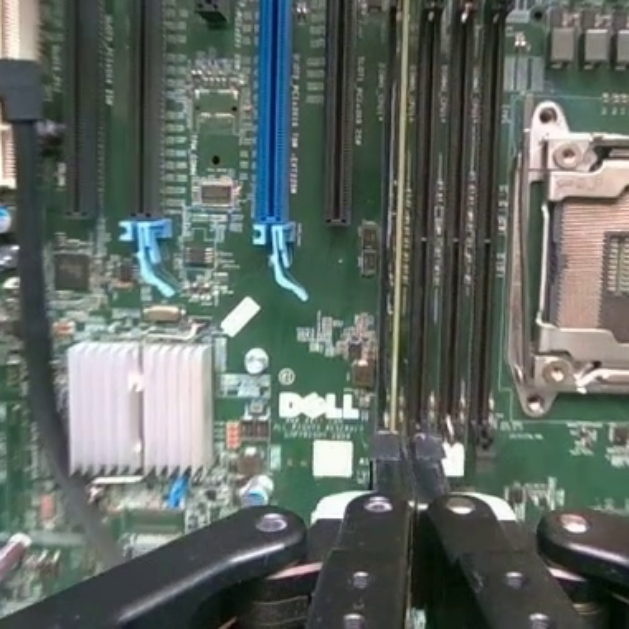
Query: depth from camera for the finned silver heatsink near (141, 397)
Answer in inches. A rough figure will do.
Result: 8 in or so.
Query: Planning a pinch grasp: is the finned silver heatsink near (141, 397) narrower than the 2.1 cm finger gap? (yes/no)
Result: no
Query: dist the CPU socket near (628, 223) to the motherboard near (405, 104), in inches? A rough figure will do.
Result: Roughly 3 in.
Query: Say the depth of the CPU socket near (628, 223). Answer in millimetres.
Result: Estimated at 210 mm.
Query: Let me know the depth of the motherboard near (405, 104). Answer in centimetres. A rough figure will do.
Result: Maybe 21 cm.
